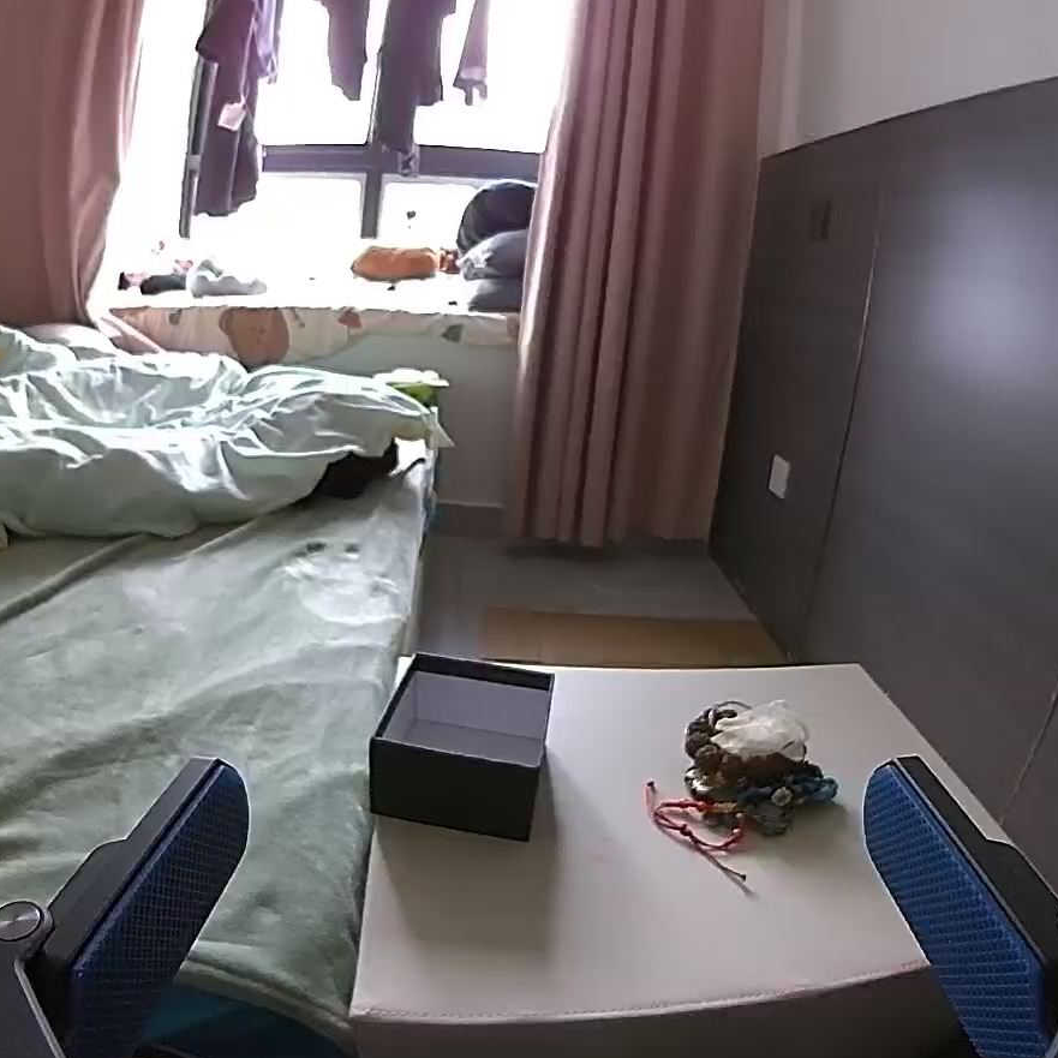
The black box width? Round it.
11 cm

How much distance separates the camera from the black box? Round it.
47 cm

